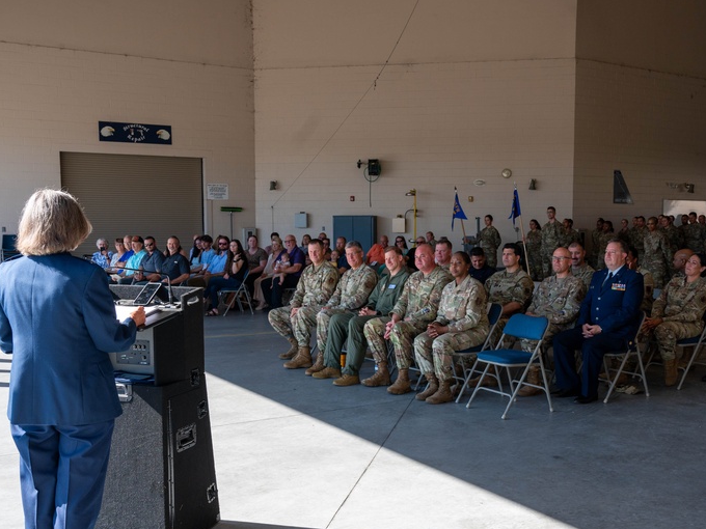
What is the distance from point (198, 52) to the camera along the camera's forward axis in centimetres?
1648

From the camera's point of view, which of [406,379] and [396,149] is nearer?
[406,379]

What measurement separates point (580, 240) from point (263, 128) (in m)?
7.29

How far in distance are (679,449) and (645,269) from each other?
10231 millimetres

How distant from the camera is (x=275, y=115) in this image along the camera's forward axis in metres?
16.8

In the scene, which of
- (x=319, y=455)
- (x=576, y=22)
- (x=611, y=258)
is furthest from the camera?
(x=576, y=22)

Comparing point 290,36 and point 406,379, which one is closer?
point 406,379

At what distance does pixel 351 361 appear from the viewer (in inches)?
268

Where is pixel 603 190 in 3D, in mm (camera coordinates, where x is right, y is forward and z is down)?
(5307, 15738, -1570)

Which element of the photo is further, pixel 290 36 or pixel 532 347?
pixel 290 36

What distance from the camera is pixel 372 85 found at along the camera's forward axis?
636 inches

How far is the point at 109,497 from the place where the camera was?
10.9ft

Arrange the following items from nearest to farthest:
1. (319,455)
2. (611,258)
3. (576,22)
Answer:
(319,455) → (611,258) → (576,22)

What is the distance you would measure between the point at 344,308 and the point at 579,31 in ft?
34.0

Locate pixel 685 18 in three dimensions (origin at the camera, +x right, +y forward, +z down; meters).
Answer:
(7.41, 16.65, -5.49)

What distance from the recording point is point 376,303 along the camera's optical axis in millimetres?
7277

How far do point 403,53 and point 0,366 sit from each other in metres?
11.0

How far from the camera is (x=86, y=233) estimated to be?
285 cm

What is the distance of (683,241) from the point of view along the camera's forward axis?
1557 cm

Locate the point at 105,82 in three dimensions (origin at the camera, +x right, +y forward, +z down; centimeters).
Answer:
(-504, 1582, -370)

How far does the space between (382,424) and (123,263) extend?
28.5 ft

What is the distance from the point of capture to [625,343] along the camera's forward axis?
19.7 feet

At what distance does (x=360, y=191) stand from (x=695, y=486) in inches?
500
